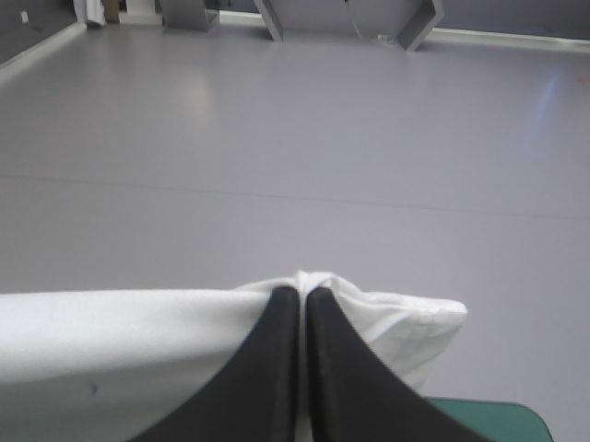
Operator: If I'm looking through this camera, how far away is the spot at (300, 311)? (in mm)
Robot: 108
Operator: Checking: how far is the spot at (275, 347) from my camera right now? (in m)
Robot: 0.087
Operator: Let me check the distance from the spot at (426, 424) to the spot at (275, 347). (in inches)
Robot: 1.3
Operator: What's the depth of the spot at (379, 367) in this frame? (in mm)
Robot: 81
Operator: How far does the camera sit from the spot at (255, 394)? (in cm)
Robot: 7.2
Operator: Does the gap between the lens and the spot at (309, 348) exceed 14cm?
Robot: no
